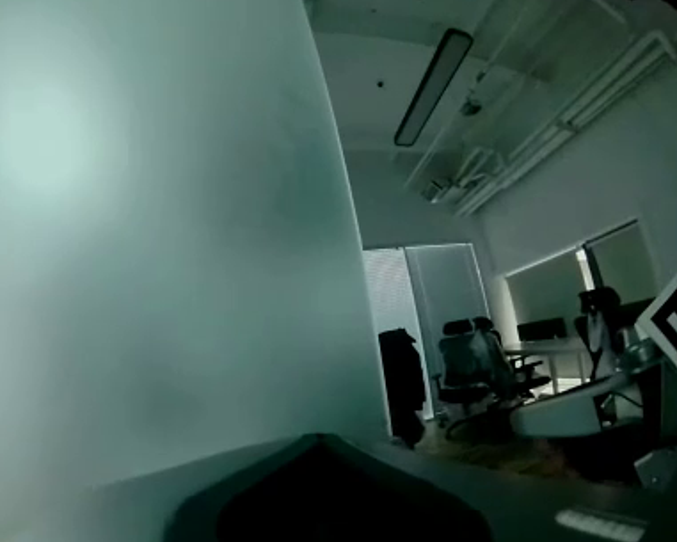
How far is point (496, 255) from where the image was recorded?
3.723 metres

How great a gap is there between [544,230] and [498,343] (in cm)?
161.8

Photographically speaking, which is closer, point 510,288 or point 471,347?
point 471,347

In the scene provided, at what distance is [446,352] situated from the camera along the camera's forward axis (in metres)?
2.856

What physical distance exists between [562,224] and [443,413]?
8.542 feet

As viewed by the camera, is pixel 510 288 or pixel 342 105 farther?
pixel 510 288

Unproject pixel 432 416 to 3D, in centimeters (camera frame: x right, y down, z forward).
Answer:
(115.6, 171.9, 283.4)

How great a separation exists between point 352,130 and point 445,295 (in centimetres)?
249.0

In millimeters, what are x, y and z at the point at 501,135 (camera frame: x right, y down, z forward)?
(2147, -1819, 3130)

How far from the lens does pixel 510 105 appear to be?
9.407ft

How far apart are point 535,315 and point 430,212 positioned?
6.647 ft

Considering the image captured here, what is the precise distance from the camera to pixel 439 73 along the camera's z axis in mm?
1838

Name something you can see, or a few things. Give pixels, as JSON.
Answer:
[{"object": "pale pane", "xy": [55, 214]}]

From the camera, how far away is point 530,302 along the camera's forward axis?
3.206m

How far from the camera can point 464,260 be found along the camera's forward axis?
3682 millimetres

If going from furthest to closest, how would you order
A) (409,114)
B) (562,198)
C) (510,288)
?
(510,288) → (562,198) → (409,114)

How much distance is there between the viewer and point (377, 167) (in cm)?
384.3

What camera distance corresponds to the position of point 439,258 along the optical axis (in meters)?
3.598
